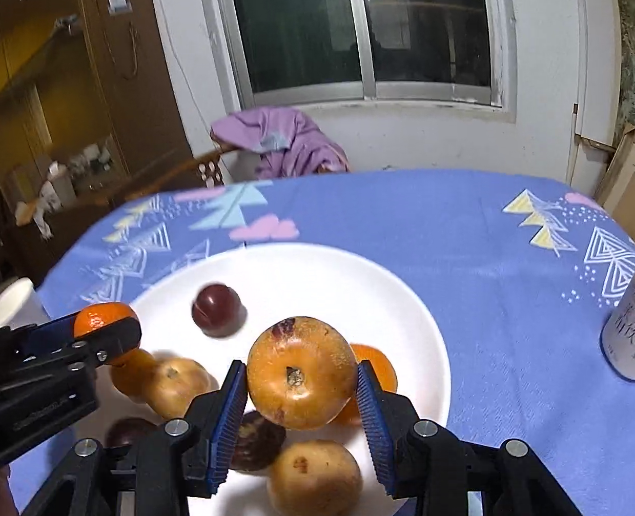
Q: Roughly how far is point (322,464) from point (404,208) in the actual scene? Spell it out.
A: Three hundred sixteen millimetres.
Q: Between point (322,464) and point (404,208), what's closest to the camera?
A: Point (322,464).
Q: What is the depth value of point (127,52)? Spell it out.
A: Eight hundred twenty-seven millimetres.
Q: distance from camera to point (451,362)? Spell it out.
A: Two hundred two millimetres.
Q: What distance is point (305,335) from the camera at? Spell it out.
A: One hundred eleven millimetres.
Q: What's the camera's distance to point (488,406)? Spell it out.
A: One hundred seventy millimetres.
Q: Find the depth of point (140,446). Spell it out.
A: Fifty-seven millimetres.
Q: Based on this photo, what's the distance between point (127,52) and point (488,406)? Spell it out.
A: One thousand three hundred sixty-two millimetres.
